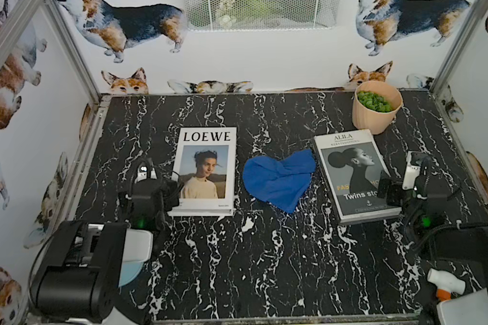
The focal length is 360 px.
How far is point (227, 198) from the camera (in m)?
0.938
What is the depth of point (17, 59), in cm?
86.2
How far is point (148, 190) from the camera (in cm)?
74.2
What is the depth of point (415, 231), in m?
0.734
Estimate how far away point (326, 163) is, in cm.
101.5
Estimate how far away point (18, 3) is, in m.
0.863
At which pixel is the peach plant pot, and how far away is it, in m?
(376, 104), 1.057 m
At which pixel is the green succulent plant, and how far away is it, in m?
(374, 101), 1.062 m
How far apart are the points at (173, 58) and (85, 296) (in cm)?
83.6
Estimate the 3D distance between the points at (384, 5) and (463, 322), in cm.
80.9
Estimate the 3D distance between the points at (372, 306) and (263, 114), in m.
0.630
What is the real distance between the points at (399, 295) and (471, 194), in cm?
37.9
